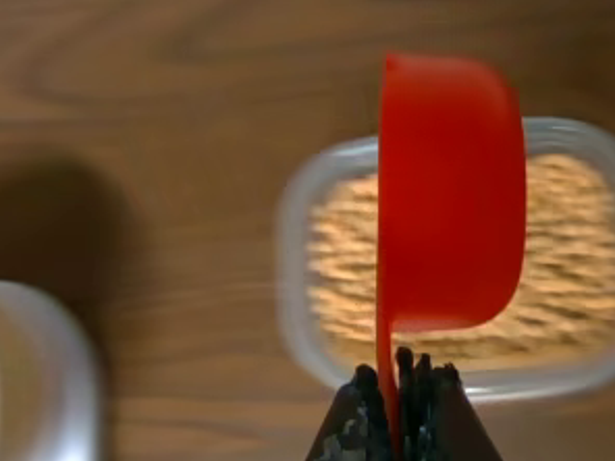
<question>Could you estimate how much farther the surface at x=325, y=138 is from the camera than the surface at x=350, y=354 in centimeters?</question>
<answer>8.8 centimeters</answer>
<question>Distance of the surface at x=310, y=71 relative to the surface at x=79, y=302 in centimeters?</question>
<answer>19.5 centimeters</answer>
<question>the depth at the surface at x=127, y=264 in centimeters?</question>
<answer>41.6 centimeters</answer>
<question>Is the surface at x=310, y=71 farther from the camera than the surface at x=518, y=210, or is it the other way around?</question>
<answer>the surface at x=310, y=71</answer>
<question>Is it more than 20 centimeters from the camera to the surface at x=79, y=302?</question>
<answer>yep</answer>
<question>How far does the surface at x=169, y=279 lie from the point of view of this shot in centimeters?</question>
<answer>40.6 centimeters</answer>
